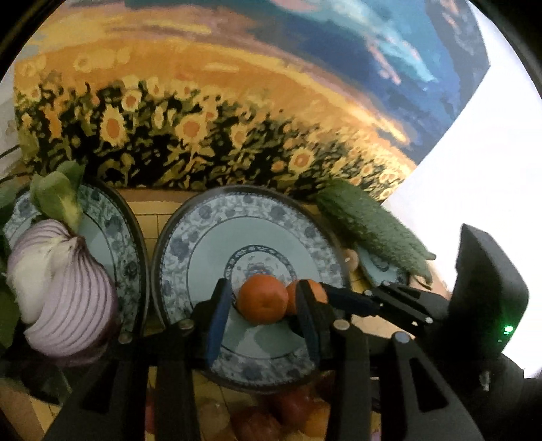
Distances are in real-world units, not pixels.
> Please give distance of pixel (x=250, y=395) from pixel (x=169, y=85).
22.3 cm
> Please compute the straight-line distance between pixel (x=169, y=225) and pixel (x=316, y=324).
11.5 cm
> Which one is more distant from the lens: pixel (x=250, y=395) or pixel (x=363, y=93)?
pixel (x=363, y=93)
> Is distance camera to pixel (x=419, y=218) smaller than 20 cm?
no
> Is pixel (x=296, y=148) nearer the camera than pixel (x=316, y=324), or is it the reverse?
pixel (x=316, y=324)
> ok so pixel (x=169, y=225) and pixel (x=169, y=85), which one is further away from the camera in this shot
pixel (x=169, y=225)
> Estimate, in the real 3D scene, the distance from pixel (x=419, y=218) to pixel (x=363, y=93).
31.3 cm
